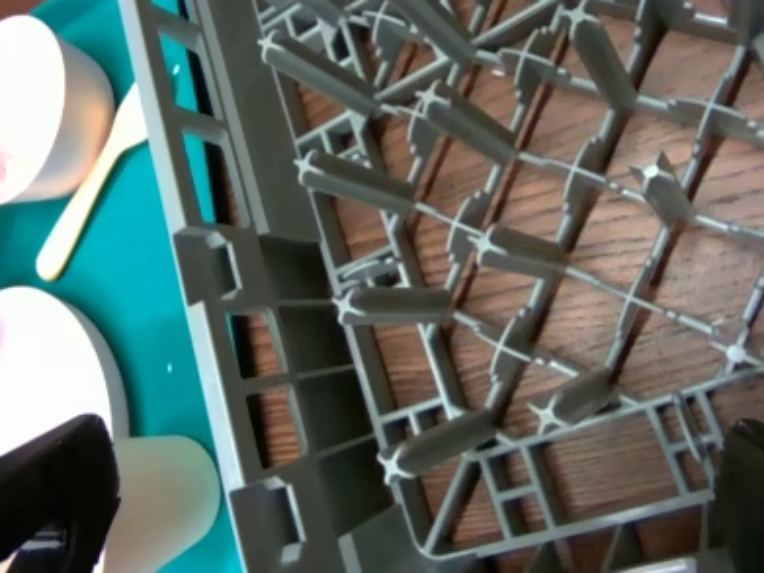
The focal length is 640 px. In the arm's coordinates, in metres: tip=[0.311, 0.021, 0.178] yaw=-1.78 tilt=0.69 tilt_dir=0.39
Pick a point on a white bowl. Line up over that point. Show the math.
White bowl: at (32, 102)
Where the gripper would land: (581, 367)
Gap right in the picture: about -0.346 m
Gap up in the picture: about 0.146 m
Picture right, in the arm's axes = (cos(yaw), sin(yaw)) = (cos(-1.78), sin(-1.78)) = (-0.208, -0.978)
Picture up, in the arm's axes = (-sin(yaw), cos(yaw)) = (0.978, -0.208)
Move = gap right * picture right + gap up * picture up = -0.346 * (-0.208, -0.978) + 0.146 * (0.978, -0.208) = (0.215, 0.308) m
Goal = tip + move = (0.311, 0.021) + (0.215, 0.308) = (0.526, 0.329) m
Distance to move = sqrt(0.215^2 + 0.308^2) = 0.376 m
Lined up before moving (within 0.02 m)? 0.376 >= 0.02, so no
